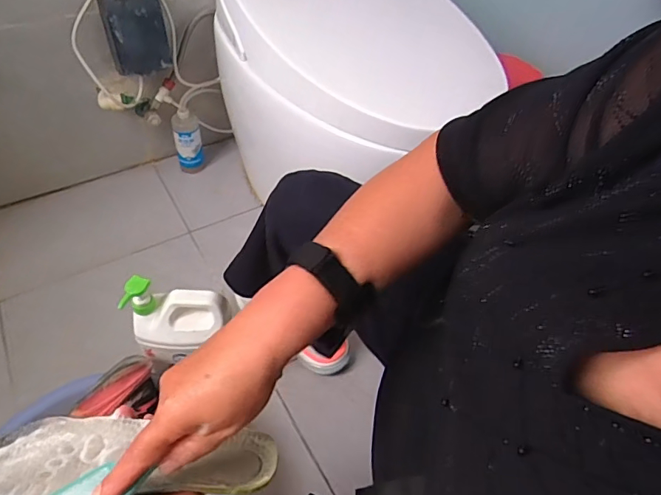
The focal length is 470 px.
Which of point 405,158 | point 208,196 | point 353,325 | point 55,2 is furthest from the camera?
point 208,196

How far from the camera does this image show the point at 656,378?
0.680ft

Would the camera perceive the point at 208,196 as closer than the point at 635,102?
No

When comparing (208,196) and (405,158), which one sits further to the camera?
(208,196)

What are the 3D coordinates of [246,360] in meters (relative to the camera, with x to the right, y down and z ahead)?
(-0.055, 0.074, 0.312)

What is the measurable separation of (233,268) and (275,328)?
44.1cm

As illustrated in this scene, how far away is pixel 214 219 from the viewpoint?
111.4cm

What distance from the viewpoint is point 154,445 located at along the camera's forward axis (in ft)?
1.03

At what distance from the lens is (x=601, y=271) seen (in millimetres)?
233

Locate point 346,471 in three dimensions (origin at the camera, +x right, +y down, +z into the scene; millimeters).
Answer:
(24, 357, 774)

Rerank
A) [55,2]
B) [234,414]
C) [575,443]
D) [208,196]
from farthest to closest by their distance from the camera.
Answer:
[208,196] > [55,2] > [234,414] > [575,443]

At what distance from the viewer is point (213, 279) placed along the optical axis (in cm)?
101.3

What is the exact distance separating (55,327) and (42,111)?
18.11 inches

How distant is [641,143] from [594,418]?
0.13 m

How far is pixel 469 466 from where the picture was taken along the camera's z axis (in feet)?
0.83

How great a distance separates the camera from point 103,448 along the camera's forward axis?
0.40 m

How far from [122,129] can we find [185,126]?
14.8 centimetres

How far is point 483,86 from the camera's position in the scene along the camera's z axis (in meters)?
1.17

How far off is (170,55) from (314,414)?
784 mm

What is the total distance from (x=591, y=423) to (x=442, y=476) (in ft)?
0.29

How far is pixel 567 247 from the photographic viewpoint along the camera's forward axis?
9.97 inches

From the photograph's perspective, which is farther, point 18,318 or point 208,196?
point 208,196

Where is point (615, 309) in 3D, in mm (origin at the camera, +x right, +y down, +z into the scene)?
(130, 28, 221)
